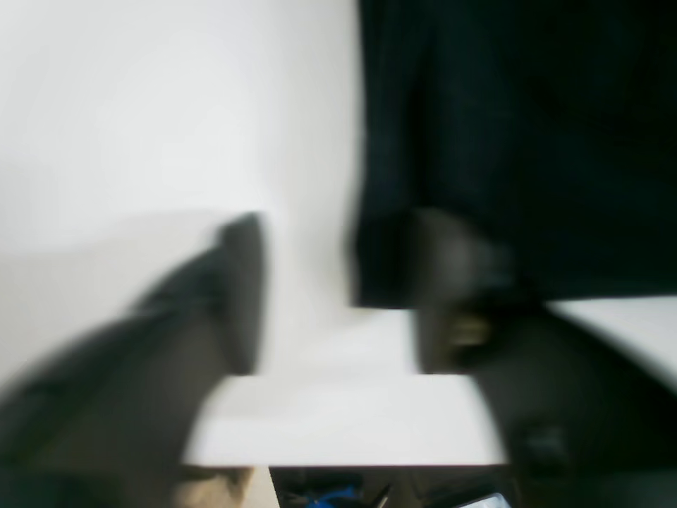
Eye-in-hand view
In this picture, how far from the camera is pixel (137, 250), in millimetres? About 172 millimetres
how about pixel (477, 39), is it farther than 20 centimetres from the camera No
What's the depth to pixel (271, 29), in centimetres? About 12.8 centimetres
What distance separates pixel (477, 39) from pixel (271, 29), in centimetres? About 6.6 centimetres
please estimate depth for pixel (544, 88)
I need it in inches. About 4.4 inches
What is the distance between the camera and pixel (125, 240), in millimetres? About 170 millimetres
